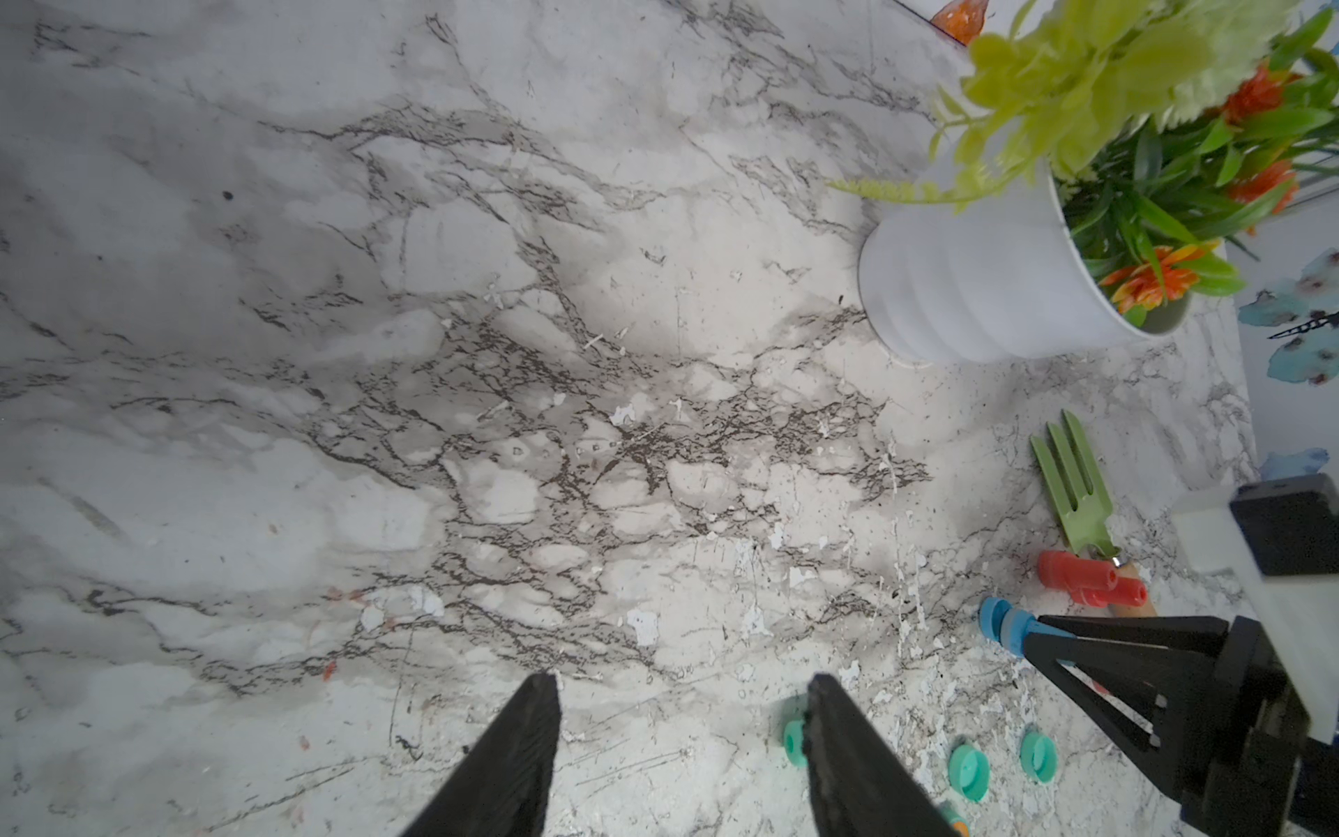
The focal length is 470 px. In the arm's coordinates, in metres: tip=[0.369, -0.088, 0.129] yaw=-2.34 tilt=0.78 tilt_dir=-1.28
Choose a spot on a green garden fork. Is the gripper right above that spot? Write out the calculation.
Green garden fork: pixel (1076, 486)
Going straight down, the gripper lands at: (557, 604)
Error right in the picture ≈ 0.391 m
Error up in the picture ≈ 0.057 m
Picture right, in the arm's axes = (cos(yaw), sin(yaw)) = (cos(-2.34), sin(-2.34)) = (-0.696, -0.718)
Picture up, in the arm's axes = (-sin(yaw), cos(yaw)) = (0.718, -0.696)
Move = error right · picture right + error up · picture up = 0.391 · (-0.696, -0.718) + 0.057 · (0.718, -0.696) = (-0.231, -0.320) m
Goal = tip + move = (0.369, -0.088) + (-0.231, -0.320) = (0.138, -0.408) m
Length of the move = √((-0.231)² + (-0.320)²) = 0.395 m
Lined up (within 0.02 m)? 0.395 ≥ 0.02, so no
